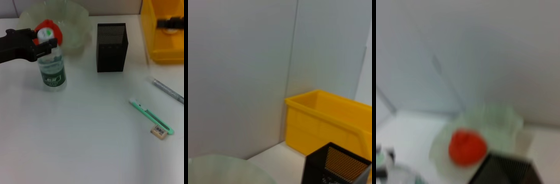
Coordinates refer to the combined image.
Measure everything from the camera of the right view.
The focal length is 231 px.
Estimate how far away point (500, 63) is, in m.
0.47
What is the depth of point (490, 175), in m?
0.35
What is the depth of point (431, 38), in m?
0.54
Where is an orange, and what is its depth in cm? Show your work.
Pixel: (466, 147)
Edge pixels: (448, 146), (486, 151)
Size in pixels = sqrt((486 - 448)^2 + (151 - 146)^2) = 38 px
Actual size: about 8.1 cm
Depth = focal length * actual size / size in pixels = 231 * 8.1 / 38 = 49.2 cm
